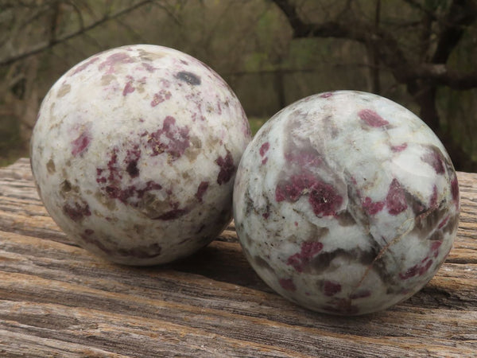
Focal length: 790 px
the smaller stone sphere at (x=345, y=202) camera distance: 22.0cm
the spot at (x=389, y=218) camera distance: 22.0cm
the spot at (x=385, y=198) camera distance: 21.9cm
the spot at (x=381, y=258) camera distance: 22.2cm
